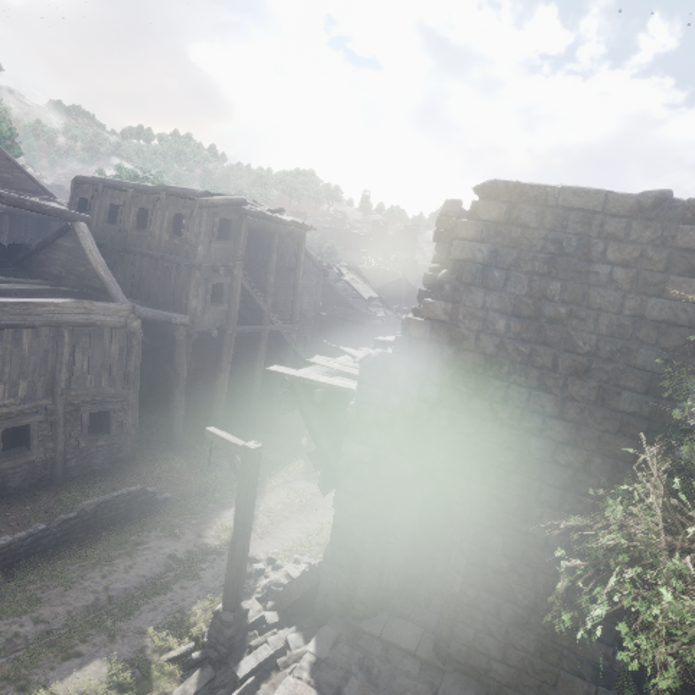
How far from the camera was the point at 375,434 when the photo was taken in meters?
9.99

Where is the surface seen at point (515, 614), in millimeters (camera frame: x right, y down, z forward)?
(3264, 5085, 9123)

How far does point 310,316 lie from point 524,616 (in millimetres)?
23403

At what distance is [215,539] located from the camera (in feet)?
48.1

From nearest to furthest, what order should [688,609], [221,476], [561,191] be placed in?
[688,609]
[561,191]
[221,476]

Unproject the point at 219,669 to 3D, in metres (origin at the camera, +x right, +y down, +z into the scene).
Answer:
(-2.49, 6.40, 10.25)

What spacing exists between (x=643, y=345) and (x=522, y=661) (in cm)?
646

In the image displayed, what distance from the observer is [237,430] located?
21706 millimetres

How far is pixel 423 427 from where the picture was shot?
9.48 metres

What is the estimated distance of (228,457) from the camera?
10148 millimetres

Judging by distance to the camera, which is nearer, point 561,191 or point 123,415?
point 561,191

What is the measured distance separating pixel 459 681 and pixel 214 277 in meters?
16.6

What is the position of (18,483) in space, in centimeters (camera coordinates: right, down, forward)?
(-993, 404, 1558)

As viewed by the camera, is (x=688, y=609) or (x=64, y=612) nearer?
(x=688, y=609)

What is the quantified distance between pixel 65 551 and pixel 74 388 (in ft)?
17.2

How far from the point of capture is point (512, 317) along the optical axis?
839 centimetres

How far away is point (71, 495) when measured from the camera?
15306 mm

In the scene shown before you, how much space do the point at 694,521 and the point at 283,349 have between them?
24943mm

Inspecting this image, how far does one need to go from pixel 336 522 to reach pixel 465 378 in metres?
4.44

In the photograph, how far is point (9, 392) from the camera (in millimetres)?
14762

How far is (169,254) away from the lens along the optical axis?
797 inches

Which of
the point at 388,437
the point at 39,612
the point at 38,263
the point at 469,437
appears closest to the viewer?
the point at 469,437

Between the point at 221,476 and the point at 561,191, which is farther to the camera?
the point at 221,476
